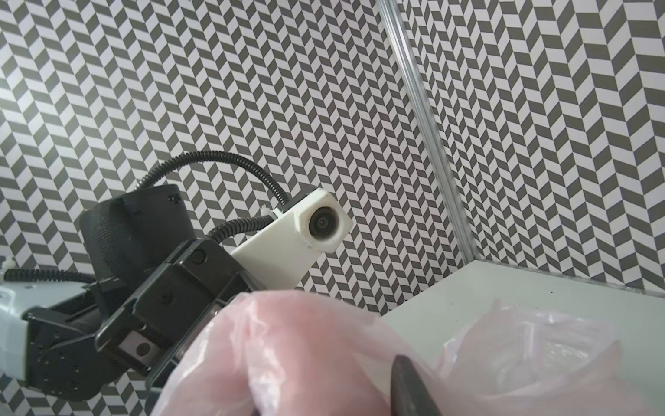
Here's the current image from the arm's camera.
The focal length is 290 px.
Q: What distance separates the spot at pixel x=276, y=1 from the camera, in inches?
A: Approx. 24.6 in.
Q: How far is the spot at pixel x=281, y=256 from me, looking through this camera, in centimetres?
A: Approx. 18.9 cm.
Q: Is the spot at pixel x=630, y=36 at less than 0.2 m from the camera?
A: No.
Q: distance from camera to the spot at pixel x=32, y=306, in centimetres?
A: Approx. 21.9 cm.
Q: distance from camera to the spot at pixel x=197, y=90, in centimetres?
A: Approx. 59.2 cm.
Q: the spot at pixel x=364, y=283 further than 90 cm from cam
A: No.
